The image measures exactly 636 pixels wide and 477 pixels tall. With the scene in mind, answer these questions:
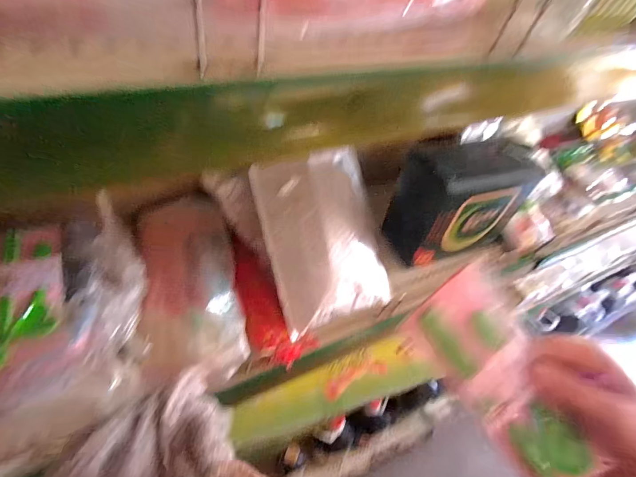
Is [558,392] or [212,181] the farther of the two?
[212,181]

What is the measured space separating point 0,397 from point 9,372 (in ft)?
0.085

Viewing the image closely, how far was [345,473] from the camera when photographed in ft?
3.463

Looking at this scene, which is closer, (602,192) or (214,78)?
(214,78)

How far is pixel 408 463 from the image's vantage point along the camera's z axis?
116.2 centimetres

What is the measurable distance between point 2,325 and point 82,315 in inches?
2.45

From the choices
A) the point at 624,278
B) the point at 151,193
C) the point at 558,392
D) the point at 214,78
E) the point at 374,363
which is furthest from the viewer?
the point at 624,278

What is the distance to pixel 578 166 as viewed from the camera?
32.72 inches

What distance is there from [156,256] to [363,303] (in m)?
0.298

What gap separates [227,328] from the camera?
0.407 metres

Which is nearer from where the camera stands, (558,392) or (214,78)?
(214,78)

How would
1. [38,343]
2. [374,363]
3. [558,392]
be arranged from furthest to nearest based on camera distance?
[374,363] → [38,343] → [558,392]

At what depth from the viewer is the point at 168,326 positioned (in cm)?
38.8

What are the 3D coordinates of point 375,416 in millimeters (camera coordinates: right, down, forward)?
(178, 549, 999)

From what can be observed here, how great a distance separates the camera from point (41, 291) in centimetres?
34.3

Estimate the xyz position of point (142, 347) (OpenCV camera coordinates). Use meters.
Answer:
(-0.199, 0.123, 0.367)

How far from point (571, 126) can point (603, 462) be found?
3.342 ft

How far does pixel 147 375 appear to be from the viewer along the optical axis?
350 mm

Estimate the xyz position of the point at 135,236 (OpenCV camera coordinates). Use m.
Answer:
(-0.242, -0.003, 0.428)

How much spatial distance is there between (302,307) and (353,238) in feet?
0.416

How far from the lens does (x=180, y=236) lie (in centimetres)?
44.8

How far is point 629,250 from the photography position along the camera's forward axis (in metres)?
1.237

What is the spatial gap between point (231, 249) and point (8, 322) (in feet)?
0.806
